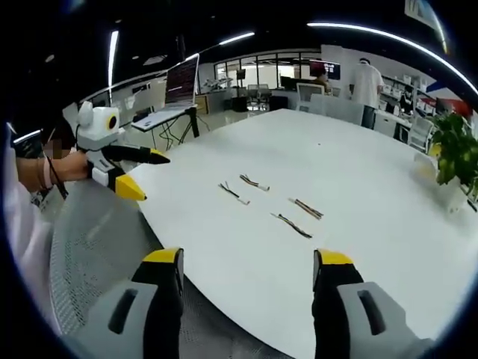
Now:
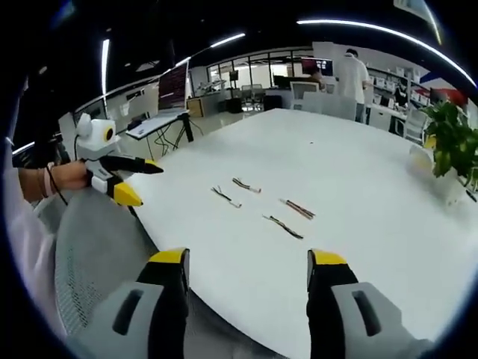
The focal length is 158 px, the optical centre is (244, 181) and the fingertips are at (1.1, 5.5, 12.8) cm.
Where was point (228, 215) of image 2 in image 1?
[235, 212]
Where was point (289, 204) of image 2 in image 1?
[298, 204]
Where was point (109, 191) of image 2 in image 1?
[110, 183]
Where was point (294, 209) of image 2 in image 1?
[303, 208]
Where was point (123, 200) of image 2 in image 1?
[125, 193]
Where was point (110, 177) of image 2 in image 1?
[111, 169]
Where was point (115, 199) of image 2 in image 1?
[117, 192]
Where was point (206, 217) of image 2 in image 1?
[212, 212]
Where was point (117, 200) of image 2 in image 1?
[119, 193]
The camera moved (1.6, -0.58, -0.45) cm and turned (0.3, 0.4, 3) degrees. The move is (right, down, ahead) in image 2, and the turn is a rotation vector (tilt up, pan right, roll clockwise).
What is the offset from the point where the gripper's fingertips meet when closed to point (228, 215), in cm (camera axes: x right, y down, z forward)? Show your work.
Same point in image 1: (235, 212)
Lens distortion: small
With the camera's turn undone = (235, 212) rotated by (-0.3, -0.4, -3) degrees = (236, 213)
Parallax in x = 236 − 228 = 8 px, too small to triangulate
Depth by eye ≈ 31.5 cm
Right of the camera ≈ -3.1 cm
Down from the camera ≈ 6.9 cm
Offset = (right, down, depth) − fingertips = (-3.1, 6.9, 31.5) − (1.1, 5.5, 12.8) = (-4.2, 1.4, 18.7) cm
If I closed now, would that point be between the fingertips? no
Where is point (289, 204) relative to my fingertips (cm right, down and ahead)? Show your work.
Same point in image 1: (298, 204)
Lens distortion: small
With the camera's turn undone = (298, 204) rotated by (-0.3, -0.4, -3) degrees = (298, 202)
Parallax in x = 298 − 289 = 9 px, too small to triangulate
Depth by eye ≈ 32.0 cm
Right of the camera ≈ 9.5 cm
Down from the camera ≈ 4.8 cm
Offset = (right, down, depth) − fingertips = (9.5, 4.8, 32.0) − (1.1, 5.5, 12.8) = (8.4, -0.7, 19.2) cm
If I closed now, would that point be between the fingertips? no
